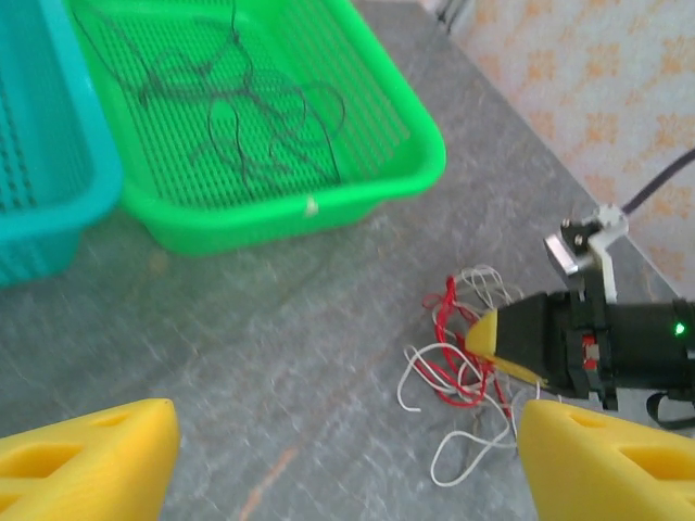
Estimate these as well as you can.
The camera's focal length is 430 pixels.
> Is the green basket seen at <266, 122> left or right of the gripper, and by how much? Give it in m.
left: 0.082 metres
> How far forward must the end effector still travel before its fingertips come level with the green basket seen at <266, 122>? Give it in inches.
about 14.7 inches
